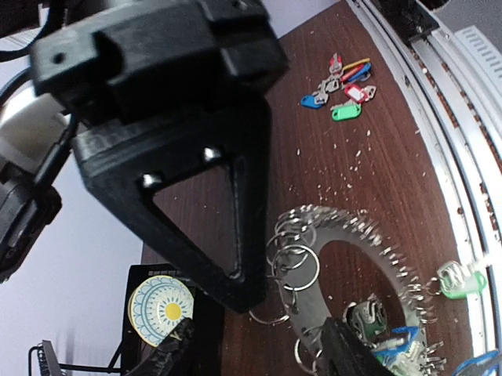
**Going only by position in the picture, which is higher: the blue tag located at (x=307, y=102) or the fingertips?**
the blue tag located at (x=307, y=102)

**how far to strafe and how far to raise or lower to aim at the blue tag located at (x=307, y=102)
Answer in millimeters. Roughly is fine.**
right by 76; up by 52

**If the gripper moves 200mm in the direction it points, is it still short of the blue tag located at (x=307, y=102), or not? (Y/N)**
Y

